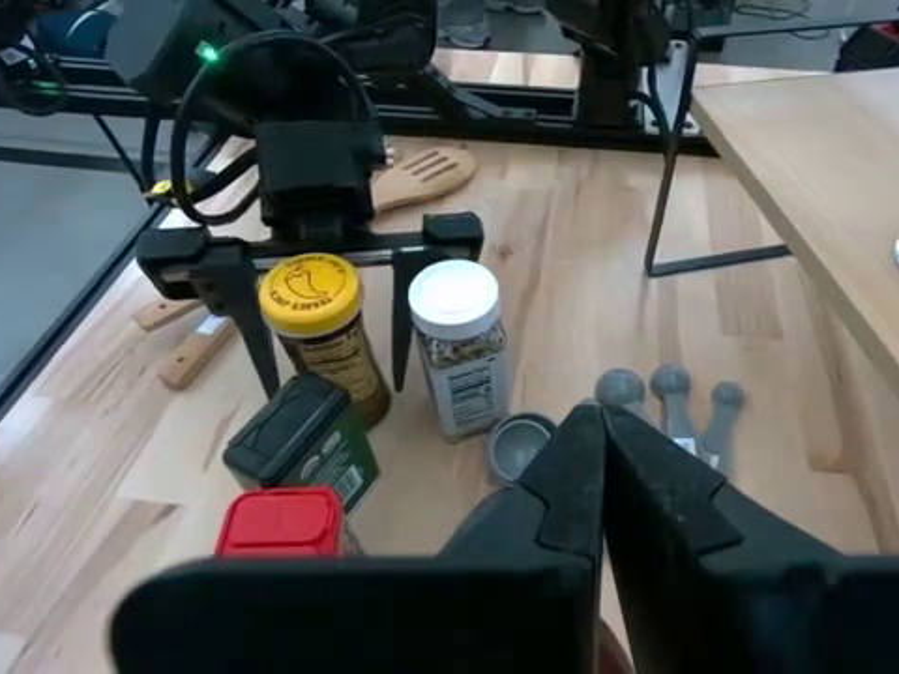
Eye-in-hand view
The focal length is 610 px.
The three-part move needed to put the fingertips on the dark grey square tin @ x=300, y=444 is 121mm to the left, 86mm down and 146mm forward.
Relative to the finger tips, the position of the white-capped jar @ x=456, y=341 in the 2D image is higher.
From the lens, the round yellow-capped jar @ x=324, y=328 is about 291mm away.
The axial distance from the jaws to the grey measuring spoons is 249mm.
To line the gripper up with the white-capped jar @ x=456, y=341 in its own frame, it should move 53mm to the left and 51mm down.
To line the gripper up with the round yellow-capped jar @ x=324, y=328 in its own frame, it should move 115mm to the left and 41mm down.
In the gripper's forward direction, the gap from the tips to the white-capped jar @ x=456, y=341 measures 186mm.
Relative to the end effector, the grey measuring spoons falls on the right.
